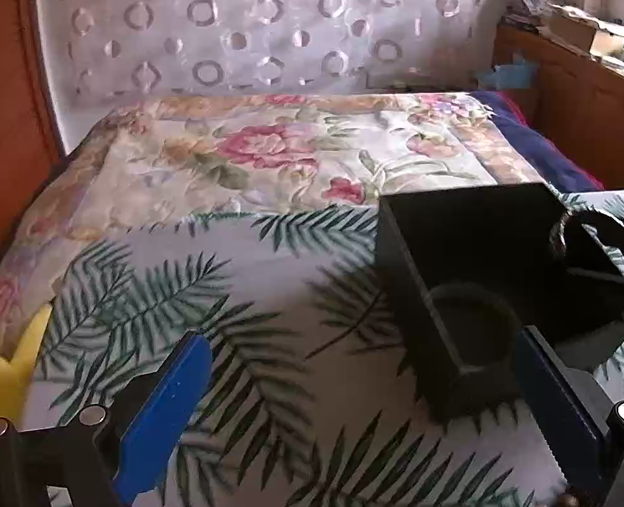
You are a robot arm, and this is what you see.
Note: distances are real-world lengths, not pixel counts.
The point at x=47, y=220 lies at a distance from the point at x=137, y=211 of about 216 millimetres.
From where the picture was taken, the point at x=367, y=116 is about 1171 millimetres away.
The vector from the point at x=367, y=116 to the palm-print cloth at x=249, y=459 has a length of 1150 millimetres.
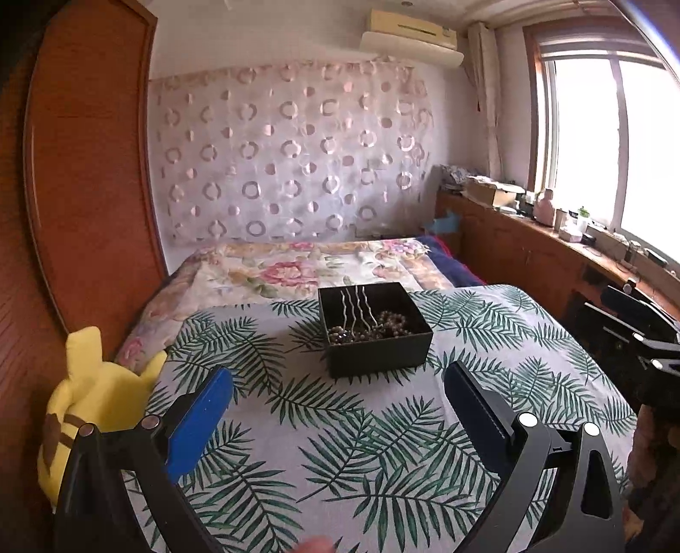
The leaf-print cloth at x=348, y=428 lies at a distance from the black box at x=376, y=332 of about 137 millimetres.
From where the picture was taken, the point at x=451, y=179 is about 2063 millimetres away.
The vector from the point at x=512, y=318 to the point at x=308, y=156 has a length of 1925 millimetres.
